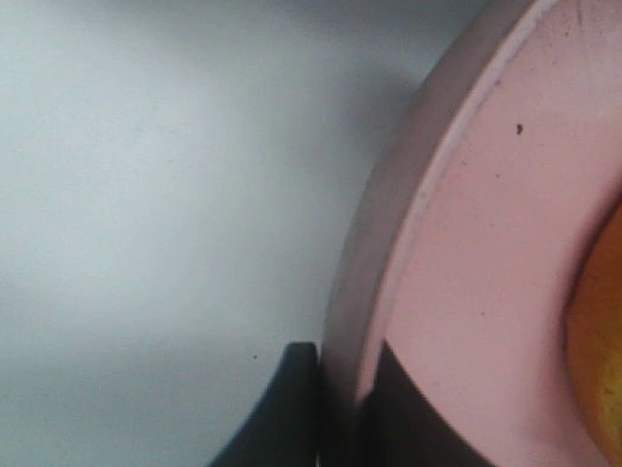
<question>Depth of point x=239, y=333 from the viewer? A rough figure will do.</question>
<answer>approximately 23 centimetres</answer>
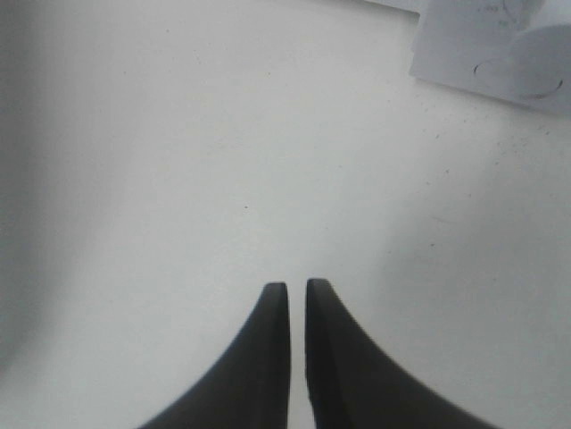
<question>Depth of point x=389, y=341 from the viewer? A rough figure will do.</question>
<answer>approximately 23 centimetres</answer>
